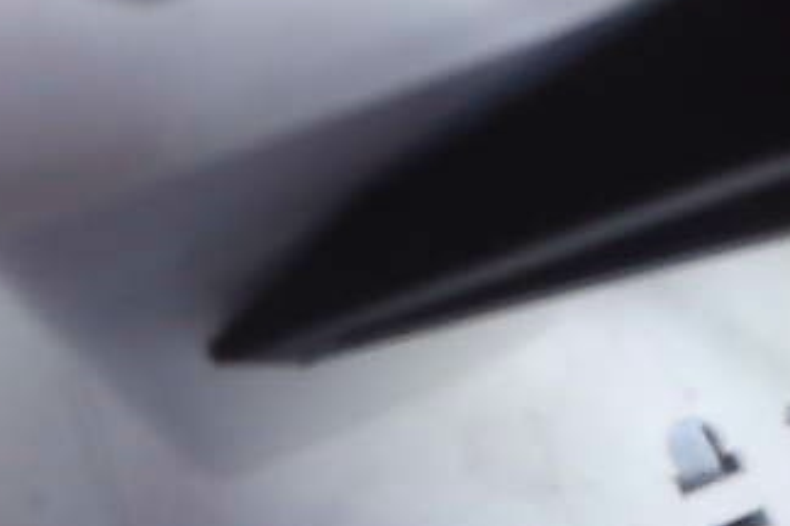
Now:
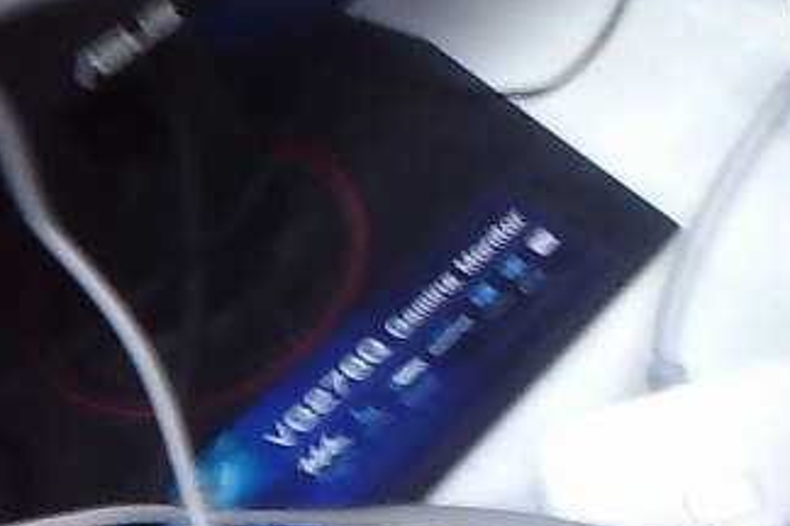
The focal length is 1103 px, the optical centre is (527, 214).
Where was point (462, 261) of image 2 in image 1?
out of view
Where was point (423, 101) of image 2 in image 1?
out of view
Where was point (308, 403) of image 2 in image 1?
out of view
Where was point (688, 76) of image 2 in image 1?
out of view
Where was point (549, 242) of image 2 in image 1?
out of view
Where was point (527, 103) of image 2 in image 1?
out of view
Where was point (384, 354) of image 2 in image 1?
out of view
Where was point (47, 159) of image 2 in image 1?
out of view
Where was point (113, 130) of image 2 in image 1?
out of view
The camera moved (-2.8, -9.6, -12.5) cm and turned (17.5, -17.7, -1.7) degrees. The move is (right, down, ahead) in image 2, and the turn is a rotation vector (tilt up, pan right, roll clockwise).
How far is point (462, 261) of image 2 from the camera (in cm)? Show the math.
Match in image 1: out of view, so can't triangulate
Depth ≈ 38.2 cm
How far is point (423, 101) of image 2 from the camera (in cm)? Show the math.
Match in image 1: out of view, so can't triangulate
Depth ≈ 43.7 cm
